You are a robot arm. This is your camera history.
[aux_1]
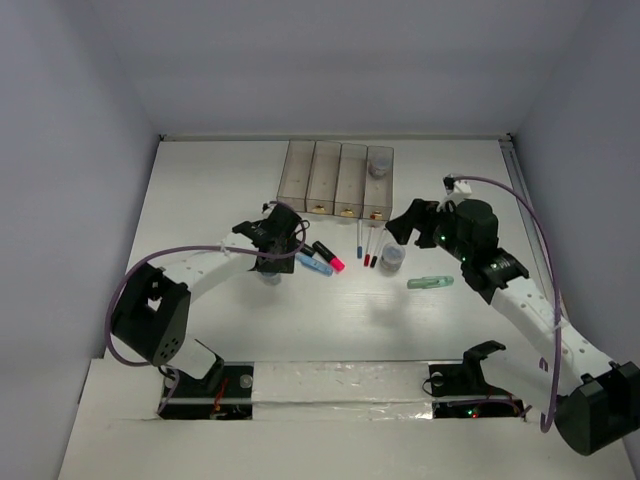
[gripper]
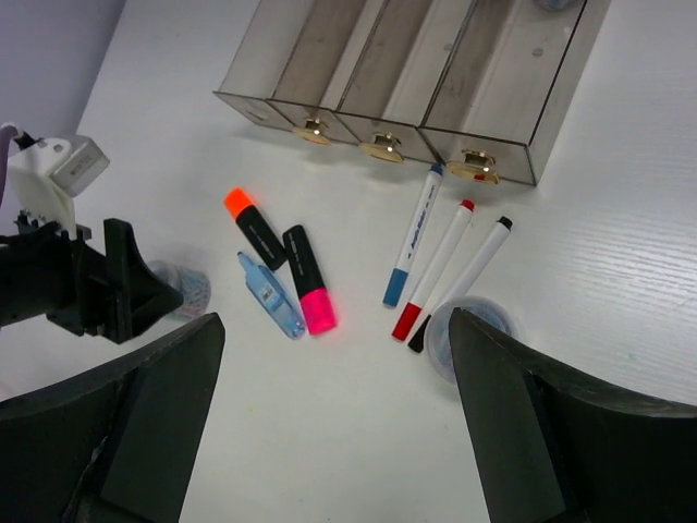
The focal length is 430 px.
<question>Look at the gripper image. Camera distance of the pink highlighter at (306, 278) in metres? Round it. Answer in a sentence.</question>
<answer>Relative to the camera, the pink highlighter at (306, 278) sits at a depth of 0.38m.</answer>
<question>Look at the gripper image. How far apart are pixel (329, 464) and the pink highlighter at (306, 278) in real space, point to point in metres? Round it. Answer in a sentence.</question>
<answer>Measured point to point, pixel (329, 464) and the pink highlighter at (306, 278) are 0.15m apart.</answer>
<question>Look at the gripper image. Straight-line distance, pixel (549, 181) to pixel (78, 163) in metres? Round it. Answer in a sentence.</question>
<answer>Between pixel (549, 181) and pixel (78, 163), the distance is 0.33m.</answer>
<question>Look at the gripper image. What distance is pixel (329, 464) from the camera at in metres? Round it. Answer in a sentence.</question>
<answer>The camera is separated from pixel (329, 464) by 0.34m.</answer>
